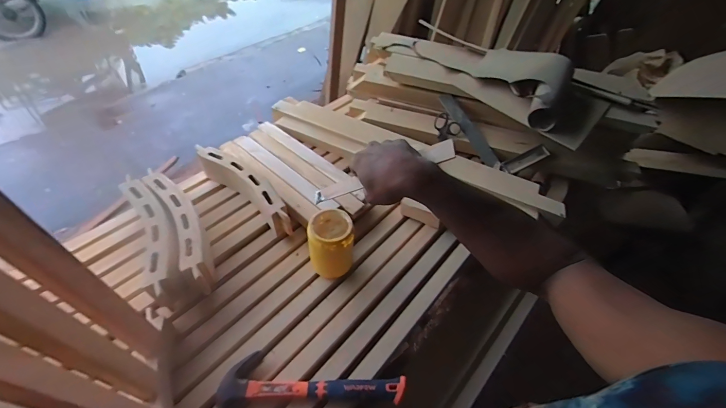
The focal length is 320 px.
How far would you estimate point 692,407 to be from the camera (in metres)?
0.204

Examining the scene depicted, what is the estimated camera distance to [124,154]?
90.69 inches

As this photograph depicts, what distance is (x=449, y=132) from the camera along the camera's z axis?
990mm

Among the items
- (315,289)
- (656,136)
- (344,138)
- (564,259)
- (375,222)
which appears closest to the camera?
(564,259)

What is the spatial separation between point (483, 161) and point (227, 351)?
0.840 m

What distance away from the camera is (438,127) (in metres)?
1.013

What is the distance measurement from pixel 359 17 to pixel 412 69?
3.411 feet

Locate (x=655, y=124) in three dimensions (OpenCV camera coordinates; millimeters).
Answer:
(860, -233, 944)

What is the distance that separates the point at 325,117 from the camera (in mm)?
1021

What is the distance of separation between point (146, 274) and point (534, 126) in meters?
0.980

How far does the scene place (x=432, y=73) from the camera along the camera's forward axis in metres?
1.106

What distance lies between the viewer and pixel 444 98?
1051 millimetres

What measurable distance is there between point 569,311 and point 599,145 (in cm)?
78.5

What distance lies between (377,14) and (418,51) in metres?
0.788

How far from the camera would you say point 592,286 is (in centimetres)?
35.0

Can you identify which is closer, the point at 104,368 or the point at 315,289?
the point at 104,368

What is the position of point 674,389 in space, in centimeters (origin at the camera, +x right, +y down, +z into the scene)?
(21.0, 12.5, 21.6)

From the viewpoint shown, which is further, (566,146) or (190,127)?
(190,127)

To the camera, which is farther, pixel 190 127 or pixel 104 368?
pixel 190 127

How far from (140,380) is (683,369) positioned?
627 mm

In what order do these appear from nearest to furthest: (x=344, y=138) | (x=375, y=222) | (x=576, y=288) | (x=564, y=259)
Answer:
(x=576, y=288) → (x=564, y=259) → (x=375, y=222) → (x=344, y=138)

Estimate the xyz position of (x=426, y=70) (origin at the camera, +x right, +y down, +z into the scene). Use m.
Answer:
(0.219, -0.461, 1.113)

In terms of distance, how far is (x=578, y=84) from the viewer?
1.019 meters
